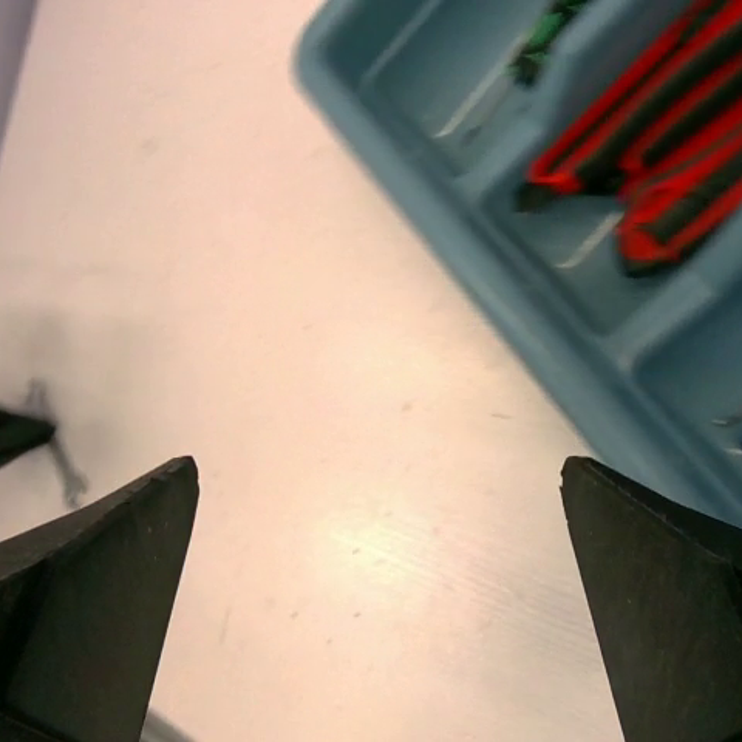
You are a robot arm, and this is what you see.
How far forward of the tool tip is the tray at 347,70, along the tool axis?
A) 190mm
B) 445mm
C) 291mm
C) 291mm

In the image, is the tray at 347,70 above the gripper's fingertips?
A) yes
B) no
A) yes

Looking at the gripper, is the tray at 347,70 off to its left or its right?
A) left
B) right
A) left

